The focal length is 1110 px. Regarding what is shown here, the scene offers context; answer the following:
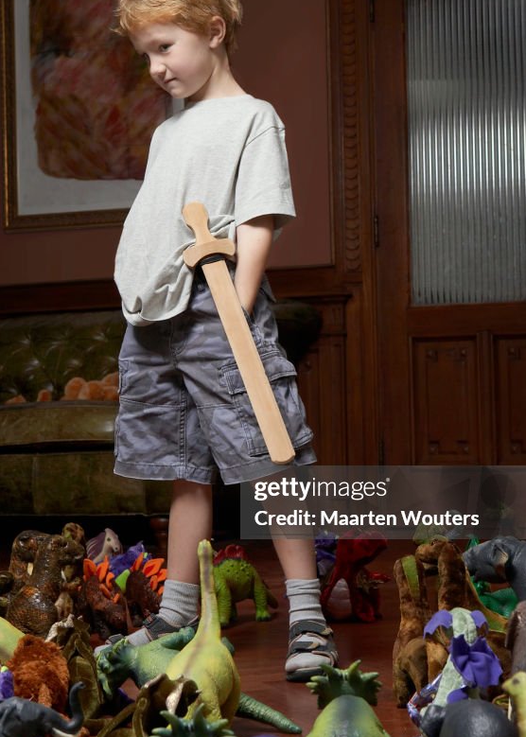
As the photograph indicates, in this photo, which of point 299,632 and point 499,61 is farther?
point 499,61

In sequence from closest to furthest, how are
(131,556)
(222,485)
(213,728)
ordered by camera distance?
1. (213,728)
2. (131,556)
3. (222,485)

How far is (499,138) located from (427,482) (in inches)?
52.4

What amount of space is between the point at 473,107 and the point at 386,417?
1234 mm

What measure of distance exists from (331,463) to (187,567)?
244 centimetres

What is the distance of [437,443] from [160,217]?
99.0 inches

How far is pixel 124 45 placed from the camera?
460 cm

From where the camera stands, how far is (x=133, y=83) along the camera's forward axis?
15.1 ft

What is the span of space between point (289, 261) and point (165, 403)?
2.48 meters

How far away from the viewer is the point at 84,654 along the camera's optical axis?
1.40 m

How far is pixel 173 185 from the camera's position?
1913 mm

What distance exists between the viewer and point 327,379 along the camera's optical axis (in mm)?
4346

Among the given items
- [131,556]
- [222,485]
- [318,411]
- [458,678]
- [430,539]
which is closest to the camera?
[458,678]

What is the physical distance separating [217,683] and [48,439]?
236 centimetres

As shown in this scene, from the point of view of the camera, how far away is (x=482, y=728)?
851 millimetres

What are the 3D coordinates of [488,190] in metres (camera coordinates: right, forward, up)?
(0.86, 4.22, 0.68)

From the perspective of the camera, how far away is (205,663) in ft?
4.08

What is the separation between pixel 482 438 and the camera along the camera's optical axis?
13.6ft

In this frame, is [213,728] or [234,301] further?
[234,301]

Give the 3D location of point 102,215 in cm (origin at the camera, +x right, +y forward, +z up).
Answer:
(-67, 463, 64)

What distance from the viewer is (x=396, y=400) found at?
4292 mm

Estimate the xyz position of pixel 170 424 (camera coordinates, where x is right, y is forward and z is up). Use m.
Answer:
(-0.16, 1.94, -0.10)

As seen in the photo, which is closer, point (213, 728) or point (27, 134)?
point (213, 728)
